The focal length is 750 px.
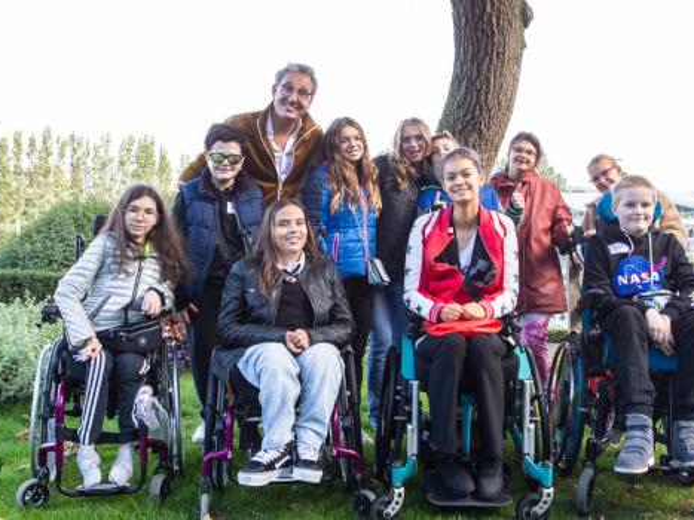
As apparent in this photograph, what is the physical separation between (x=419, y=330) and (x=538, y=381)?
52 cm

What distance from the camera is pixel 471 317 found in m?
3.09

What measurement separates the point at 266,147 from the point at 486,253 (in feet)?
4.15

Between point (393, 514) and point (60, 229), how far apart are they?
7.31 m

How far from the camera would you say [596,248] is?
11.1 feet

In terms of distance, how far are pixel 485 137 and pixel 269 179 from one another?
242 centimetres

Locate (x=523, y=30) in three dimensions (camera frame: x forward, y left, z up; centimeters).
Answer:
(584, -136, 176)

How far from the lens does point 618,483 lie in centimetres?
347

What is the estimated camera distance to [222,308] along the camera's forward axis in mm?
3295

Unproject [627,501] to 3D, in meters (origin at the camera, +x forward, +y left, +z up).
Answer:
(3.23, -1.18, -1.02)

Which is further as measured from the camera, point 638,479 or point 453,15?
point 453,15

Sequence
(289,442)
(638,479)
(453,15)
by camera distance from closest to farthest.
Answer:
(289,442), (638,479), (453,15)

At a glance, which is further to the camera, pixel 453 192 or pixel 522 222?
pixel 522 222

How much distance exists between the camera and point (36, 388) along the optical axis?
10.1 feet

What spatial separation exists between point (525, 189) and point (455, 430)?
5.30 ft

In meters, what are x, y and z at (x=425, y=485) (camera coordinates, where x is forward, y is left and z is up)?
(3.05, -0.32, -0.91)

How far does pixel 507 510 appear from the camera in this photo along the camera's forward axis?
3057mm

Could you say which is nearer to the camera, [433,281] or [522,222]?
[433,281]

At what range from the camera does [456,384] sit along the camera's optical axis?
2.90m

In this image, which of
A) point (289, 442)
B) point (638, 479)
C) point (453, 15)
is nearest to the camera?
point (289, 442)

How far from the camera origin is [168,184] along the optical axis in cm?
3698

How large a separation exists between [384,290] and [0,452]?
2228mm

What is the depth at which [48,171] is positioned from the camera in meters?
32.9
